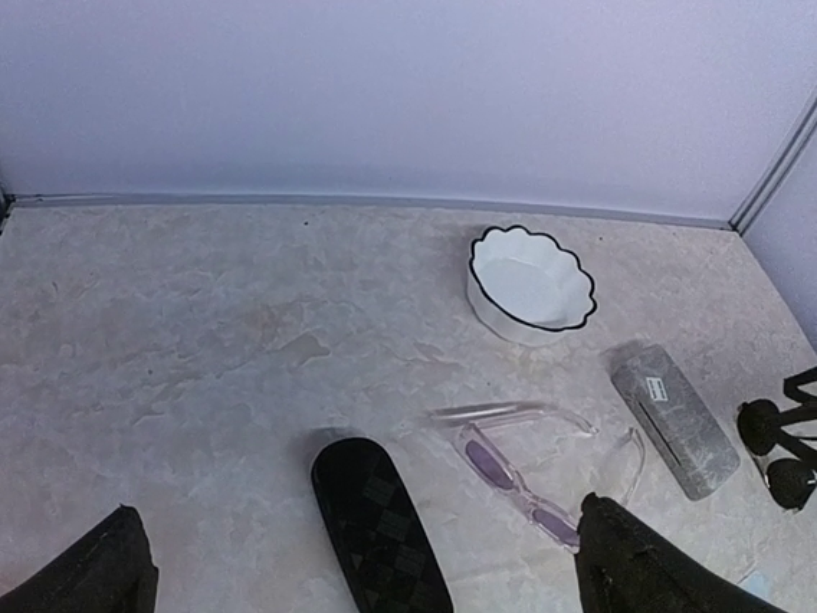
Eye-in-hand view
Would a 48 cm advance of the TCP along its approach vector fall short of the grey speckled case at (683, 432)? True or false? false
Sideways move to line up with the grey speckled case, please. I need to move sideways to line up with the grey speckled case, and the move is 30.6 cm to the right.
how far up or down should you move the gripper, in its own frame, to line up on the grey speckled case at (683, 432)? The up/down offset of the grey speckled case at (683, 432) from the tool axis, in the tool frame, is 21.1 cm down.
